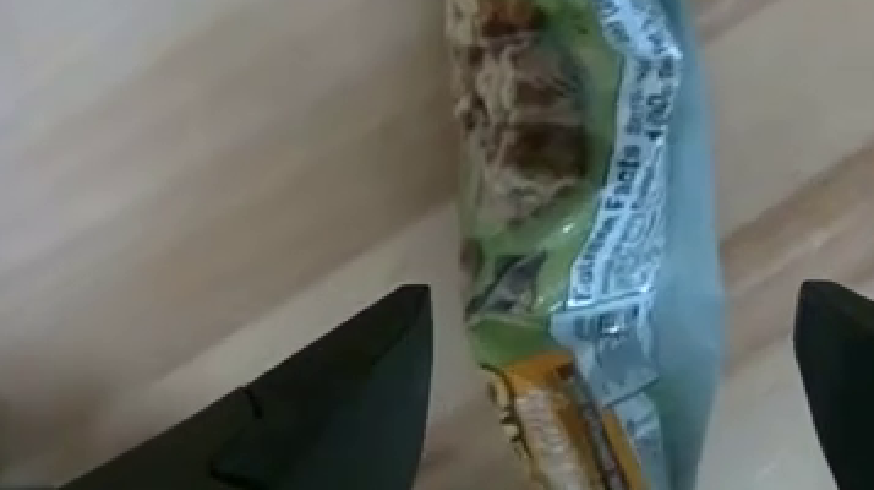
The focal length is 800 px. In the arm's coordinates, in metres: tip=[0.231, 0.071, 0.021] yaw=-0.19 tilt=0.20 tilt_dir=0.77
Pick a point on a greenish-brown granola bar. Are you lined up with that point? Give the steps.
Greenish-brown granola bar: pixel (578, 219)
Spot straight below the gripper: (621, 300)
Offset right in the image: about -0.007 m
Offset up in the image: about 0.014 m
Image right, in the arm's axes = (cos(yaw), sin(yaw)) = (cos(-0.19), sin(-0.19)) = (0.982, -0.189)
Image up, in the arm's axes = (-sin(yaw), cos(yaw)) = (0.189, 0.982)
Move = offset right * image right + offset up * image up = -0.007 * (0.982, -0.189) + 0.014 * (0.189, 0.982) = (-0.004, 0.015) m
New position = tip + move = (0.231, 0.071) + (-0.004, 0.015) = (0.227, 0.086) m
Distance to move = sqrt((-0.004)^2 + 0.015^2) = 0.016 m
Lined up (within 0.02 m)? 0.016 < 0.02, so yes
